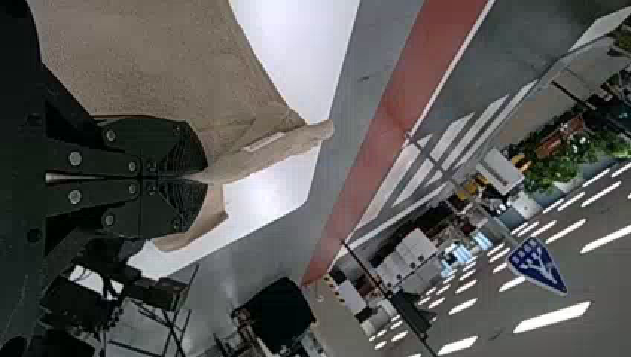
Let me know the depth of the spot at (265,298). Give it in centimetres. 481.6 cm
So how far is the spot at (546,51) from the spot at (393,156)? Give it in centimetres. 271.8 cm
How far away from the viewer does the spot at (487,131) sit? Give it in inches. 232.3 in
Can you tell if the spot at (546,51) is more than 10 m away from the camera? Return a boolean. false
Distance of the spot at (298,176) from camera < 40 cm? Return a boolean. false
